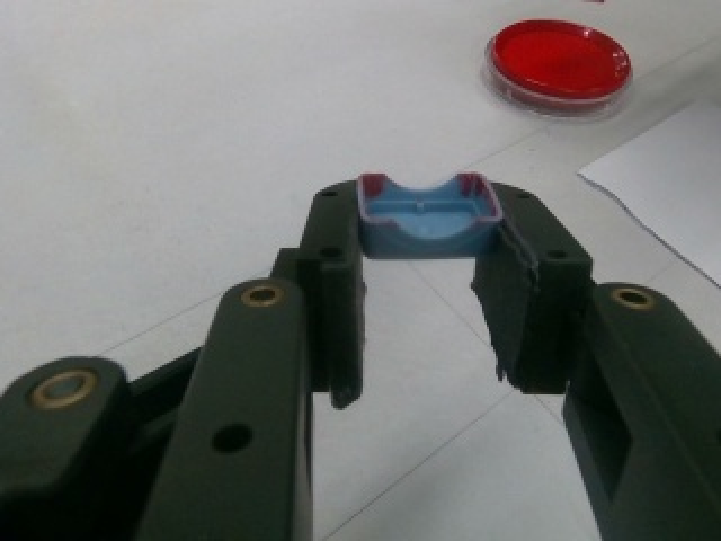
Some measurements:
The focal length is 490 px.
1. how far away is point (x=580, y=174) from the camera in this shot
In centimetres, please. Round it. Don't use digits.
Twenty-two centimetres.
2. Next: depth of point (x=634, y=269) minus depth of point (x=384, y=420). In centimetres, please. Round it. Don't use digits.
Three centimetres.
3. What's the range from the camera to point (x=379, y=440), in centimetres? Round it. Don't use digits.
Fifteen centimetres.
4. Is point (x=300, y=46) nearer than 10 centimetres to the camera or not?
No.
5. How far from the camera would you say point (x=566, y=91) is, in centimetres? Round it. Don't use digits.
Twenty-four centimetres.
6. Compute the depth of point (x=562, y=201) in camera coordinates. In centimetres, please. Round it. Don't use digits.
Twenty-two centimetres.
7. How far is point (x=300, y=46) to point (x=379, y=440), in centimetres? Round it. Don't use digits.
Twenty-four centimetres.
